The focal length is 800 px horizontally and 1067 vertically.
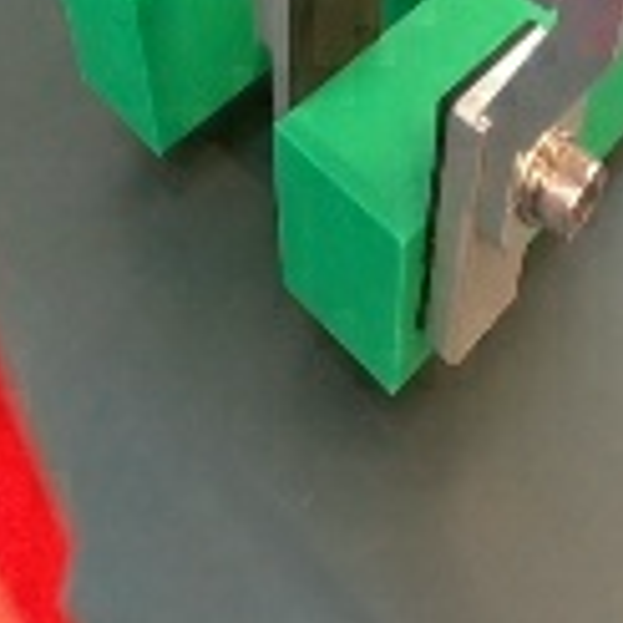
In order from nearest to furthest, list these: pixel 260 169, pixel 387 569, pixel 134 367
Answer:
pixel 387 569
pixel 134 367
pixel 260 169

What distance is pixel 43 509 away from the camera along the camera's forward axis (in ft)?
0.278

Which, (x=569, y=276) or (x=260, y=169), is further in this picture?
(x=260, y=169)

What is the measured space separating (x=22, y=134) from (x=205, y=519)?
9.9cm

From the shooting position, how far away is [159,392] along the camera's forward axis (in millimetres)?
163

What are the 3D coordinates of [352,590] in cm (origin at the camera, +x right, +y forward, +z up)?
(0.7, 13.9, -3.7)

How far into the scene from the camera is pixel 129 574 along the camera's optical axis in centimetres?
14.2

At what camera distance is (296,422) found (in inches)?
6.22

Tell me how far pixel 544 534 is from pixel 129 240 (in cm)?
10.3

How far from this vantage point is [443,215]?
12.9 cm

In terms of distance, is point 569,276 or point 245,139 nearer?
point 569,276

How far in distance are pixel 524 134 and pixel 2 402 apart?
0.253 feet

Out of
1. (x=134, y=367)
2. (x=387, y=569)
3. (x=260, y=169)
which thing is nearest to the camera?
(x=387, y=569)

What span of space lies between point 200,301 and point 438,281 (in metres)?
0.060

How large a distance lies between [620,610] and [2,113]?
0.171 m

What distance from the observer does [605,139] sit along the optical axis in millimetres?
184

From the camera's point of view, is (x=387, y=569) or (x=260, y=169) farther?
(x=260, y=169)

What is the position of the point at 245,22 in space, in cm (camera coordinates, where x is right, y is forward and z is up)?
(-1.6, 19.9, 5.3)

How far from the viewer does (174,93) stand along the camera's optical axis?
19.1cm

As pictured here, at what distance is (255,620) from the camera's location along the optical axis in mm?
137

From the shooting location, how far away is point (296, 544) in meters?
0.145

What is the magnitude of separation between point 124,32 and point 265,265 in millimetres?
50

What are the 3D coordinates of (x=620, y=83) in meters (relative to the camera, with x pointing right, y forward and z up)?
(0.068, 0.176, 0.038)
